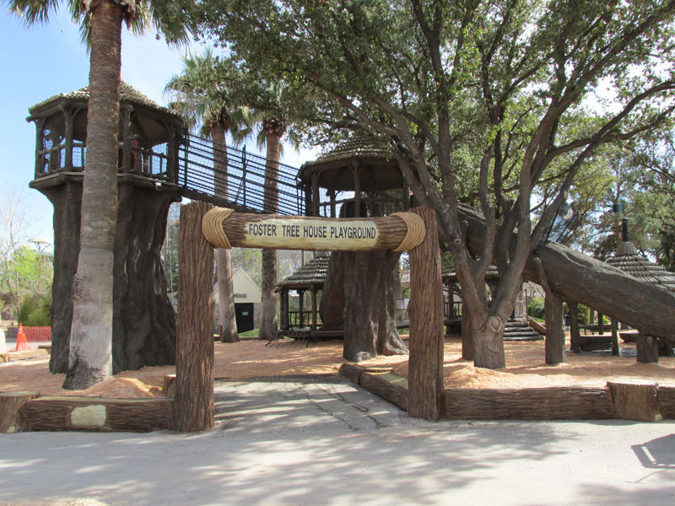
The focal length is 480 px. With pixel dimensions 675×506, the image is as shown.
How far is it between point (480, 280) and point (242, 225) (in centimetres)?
562

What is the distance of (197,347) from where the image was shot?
236 inches

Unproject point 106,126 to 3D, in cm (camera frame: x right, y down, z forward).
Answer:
(-452, -249, 945)

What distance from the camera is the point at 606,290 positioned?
35.2ft

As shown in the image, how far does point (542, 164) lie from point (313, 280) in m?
10.4

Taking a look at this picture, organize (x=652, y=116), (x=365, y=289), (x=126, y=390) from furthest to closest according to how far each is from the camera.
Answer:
(x=365, y=289)
(x=652, y=116)
(x=126, y=390)

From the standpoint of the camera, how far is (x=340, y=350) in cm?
1611

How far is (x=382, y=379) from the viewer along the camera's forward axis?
8125mm

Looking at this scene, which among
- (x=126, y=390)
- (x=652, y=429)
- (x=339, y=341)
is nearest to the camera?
(x=652, y=429)

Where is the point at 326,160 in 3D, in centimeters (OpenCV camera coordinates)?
(-30, -262, 1366)

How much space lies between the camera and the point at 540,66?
34.5ft

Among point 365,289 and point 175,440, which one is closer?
point 175,440

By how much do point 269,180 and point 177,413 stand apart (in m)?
9.71

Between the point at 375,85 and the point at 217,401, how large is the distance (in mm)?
6789

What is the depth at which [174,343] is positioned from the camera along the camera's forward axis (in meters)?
13.1

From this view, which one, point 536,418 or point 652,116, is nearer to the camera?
point 536,418

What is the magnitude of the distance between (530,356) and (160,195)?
35.4 ft

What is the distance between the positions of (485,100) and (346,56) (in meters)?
3.38

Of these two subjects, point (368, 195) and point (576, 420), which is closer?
point (576, 420)

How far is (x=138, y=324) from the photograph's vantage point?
40.3 feet

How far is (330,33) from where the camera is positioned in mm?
9844

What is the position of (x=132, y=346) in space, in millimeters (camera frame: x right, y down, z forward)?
(-5071, 2311, 11953)

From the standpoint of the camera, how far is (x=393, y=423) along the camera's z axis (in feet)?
20.3
